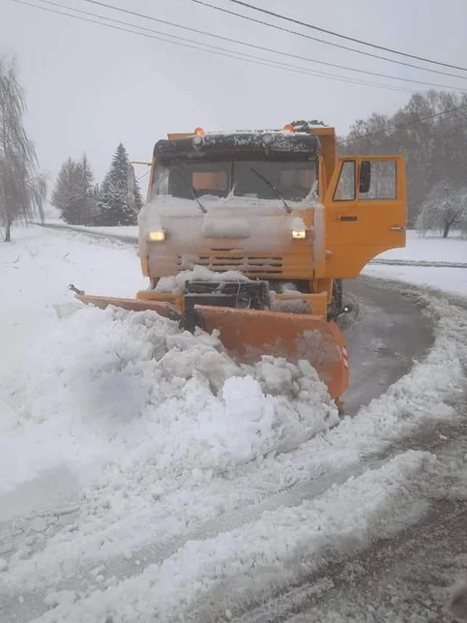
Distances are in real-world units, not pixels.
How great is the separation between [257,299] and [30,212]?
83.8ft

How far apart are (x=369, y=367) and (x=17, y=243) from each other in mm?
23321

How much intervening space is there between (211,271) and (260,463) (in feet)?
8.25

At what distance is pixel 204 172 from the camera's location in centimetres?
582

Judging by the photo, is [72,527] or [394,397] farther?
[394,397]

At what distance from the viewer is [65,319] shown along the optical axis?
4.72m

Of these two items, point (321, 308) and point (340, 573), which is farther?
point (321, 308)

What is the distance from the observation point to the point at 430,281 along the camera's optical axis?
44.1 ft

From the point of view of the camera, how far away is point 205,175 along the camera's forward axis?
5.82m

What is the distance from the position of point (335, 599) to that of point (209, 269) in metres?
3.70

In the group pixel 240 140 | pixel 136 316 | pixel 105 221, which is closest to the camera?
pixel 136 316

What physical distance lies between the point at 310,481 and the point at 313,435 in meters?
0.62

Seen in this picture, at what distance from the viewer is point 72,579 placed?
2280 millimetres

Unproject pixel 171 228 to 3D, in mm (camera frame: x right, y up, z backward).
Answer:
(-718, 958, -5490)

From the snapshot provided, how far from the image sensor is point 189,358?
157 inches

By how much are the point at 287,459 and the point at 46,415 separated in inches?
72.3

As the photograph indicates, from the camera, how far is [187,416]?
3601mm

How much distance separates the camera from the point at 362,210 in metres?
6.24

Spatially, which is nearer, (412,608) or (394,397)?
(412,608)

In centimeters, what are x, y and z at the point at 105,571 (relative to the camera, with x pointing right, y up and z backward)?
(-63, -128, -234)

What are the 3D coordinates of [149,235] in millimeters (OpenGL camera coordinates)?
(-982, 886, -5525)

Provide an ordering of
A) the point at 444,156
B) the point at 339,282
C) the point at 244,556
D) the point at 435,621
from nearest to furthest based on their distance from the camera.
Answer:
1. the point at 435,621
2. the point at 244,556
3. the point at 339,282
4. the point at 444,156

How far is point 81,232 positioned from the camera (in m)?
34.2
